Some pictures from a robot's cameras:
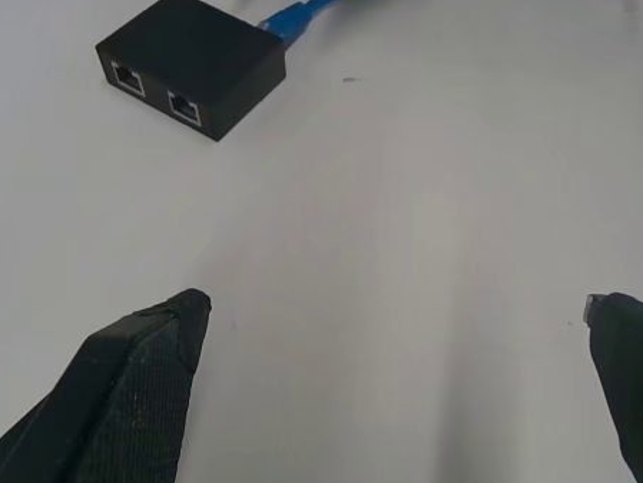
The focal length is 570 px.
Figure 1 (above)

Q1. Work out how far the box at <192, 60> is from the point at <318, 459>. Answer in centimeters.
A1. 15.4

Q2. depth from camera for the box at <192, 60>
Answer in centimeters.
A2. 22.2

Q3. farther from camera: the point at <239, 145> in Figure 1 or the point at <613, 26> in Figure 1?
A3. point at <613, 26> in Figure 1

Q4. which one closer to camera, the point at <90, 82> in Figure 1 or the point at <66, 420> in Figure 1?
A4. point at <66, 420> in Figure 1

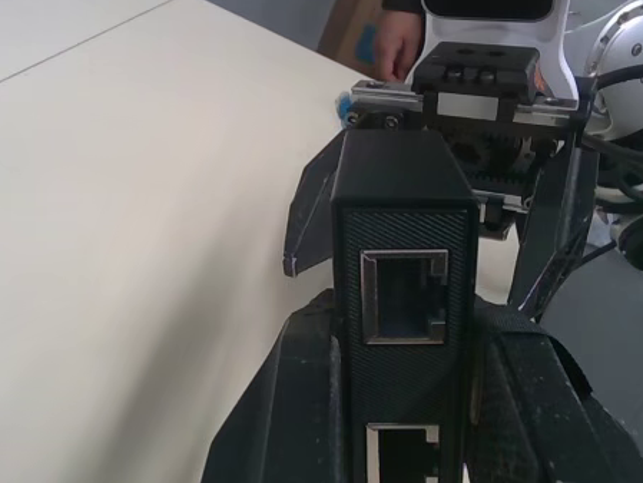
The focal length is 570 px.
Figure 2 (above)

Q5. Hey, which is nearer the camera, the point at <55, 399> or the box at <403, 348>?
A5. box at <403, 348>

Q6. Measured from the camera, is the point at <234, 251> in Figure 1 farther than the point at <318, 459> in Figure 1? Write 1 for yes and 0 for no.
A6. 1

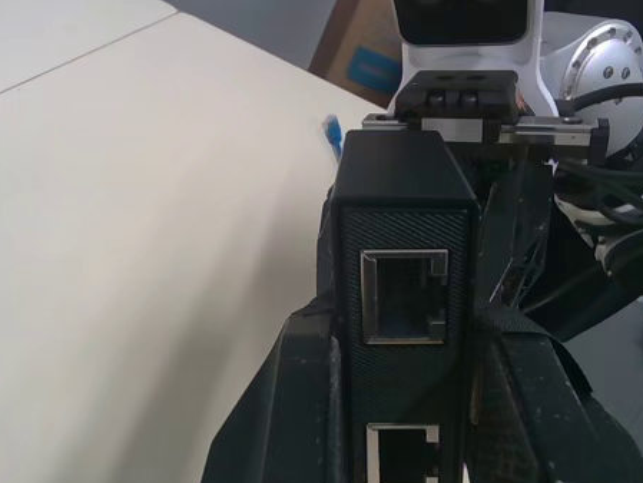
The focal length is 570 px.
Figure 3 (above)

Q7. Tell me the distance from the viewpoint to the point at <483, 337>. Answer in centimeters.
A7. 8.0

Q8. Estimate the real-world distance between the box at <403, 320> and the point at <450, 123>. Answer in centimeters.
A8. 9.1

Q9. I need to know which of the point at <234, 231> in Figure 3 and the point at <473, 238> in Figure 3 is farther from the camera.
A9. point at <234, 231> in Figure 3

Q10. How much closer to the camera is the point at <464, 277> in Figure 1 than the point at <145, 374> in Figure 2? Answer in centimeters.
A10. 5.8

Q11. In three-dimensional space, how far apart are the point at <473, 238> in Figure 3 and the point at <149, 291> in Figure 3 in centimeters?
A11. 24.6

